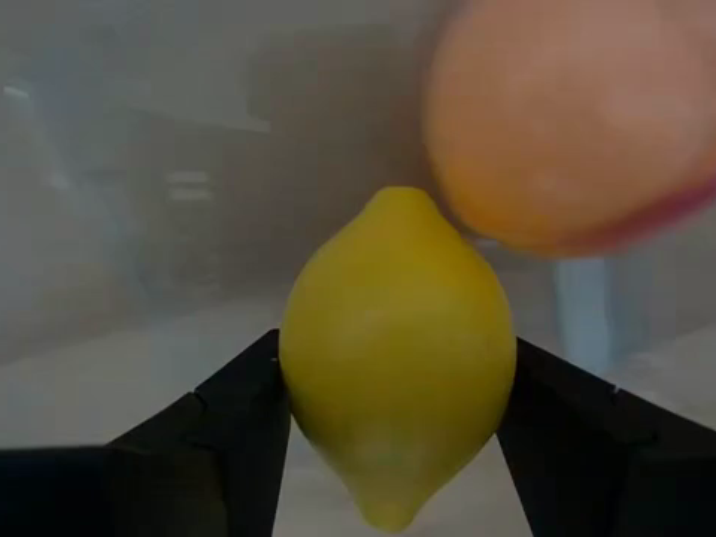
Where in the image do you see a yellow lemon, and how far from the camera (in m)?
(397, 351), 0.076 m

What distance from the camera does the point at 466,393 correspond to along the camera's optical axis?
78 mm

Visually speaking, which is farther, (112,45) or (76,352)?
(76,352)

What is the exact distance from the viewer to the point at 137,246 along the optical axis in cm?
11.4

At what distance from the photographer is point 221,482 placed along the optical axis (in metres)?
0.059

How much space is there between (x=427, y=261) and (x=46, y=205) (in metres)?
0.090

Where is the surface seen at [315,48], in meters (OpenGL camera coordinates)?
(-0.009, 0.046, -0.101)

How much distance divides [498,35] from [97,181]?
89mm

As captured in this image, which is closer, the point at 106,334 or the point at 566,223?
the point at 566,223

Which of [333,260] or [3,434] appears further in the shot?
[3,434]

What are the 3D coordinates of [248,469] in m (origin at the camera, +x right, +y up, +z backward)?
(-0.016, -0.030, -0.070)

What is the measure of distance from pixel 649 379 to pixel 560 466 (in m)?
0.080

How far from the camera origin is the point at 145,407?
131mm

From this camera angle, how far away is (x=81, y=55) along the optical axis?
0.099m

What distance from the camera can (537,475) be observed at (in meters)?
0.081

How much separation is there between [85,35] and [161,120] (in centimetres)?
2.2

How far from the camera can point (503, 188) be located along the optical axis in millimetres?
78

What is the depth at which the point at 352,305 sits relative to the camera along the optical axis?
78mm
